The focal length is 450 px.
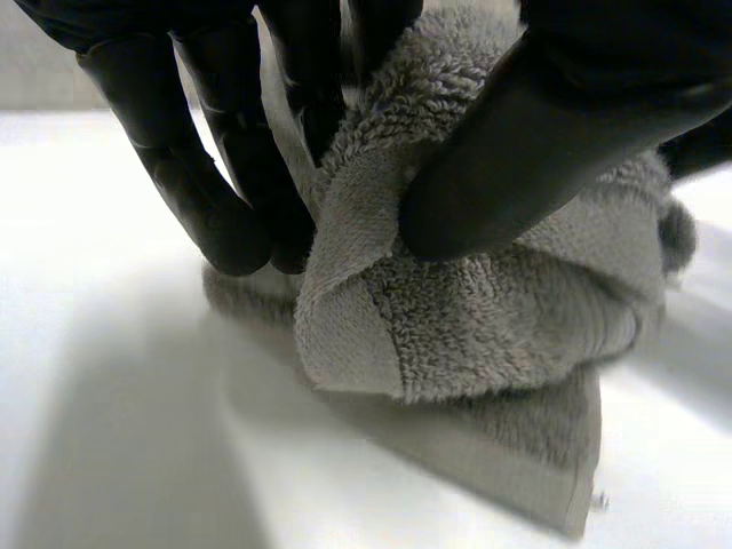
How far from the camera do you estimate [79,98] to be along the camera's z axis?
1.694 feet

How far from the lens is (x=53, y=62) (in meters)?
0.490

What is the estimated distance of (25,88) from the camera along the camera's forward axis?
49.0cm

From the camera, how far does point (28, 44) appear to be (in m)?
0.474

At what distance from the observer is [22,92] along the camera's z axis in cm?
48.9
